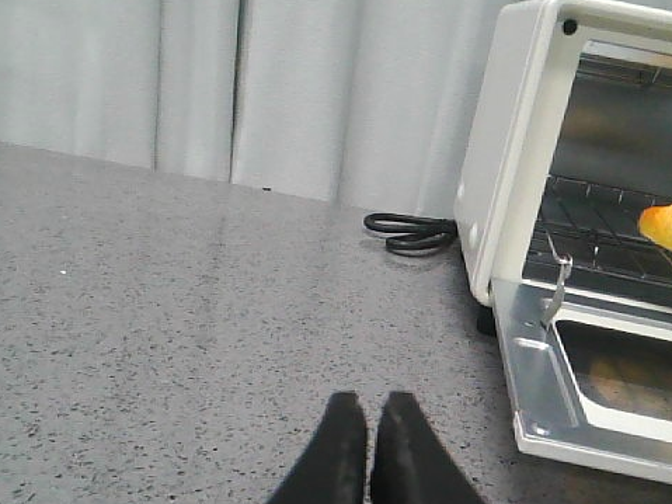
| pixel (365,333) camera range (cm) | 41 |
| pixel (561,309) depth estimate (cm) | 38 |
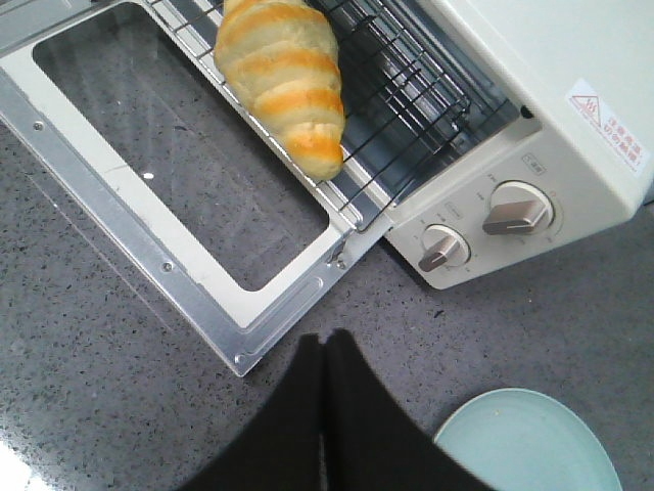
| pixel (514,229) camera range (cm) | 28 |
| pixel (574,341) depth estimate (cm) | 47 |
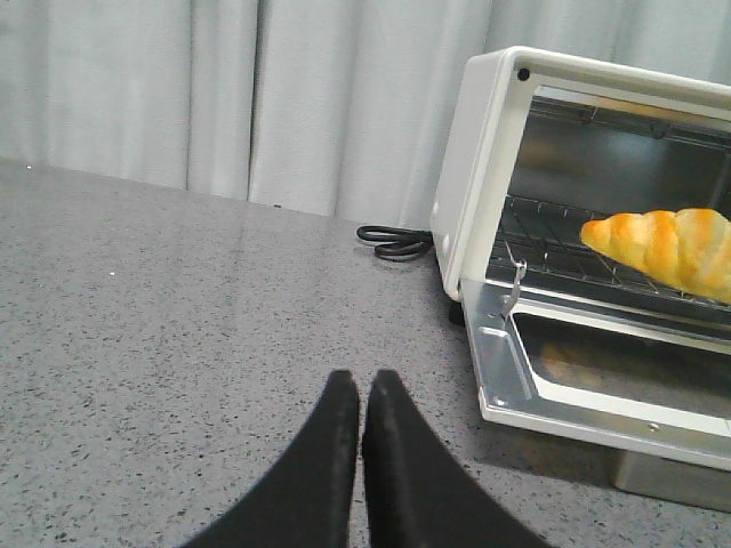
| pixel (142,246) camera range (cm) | 48 |
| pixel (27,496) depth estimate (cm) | 21 |
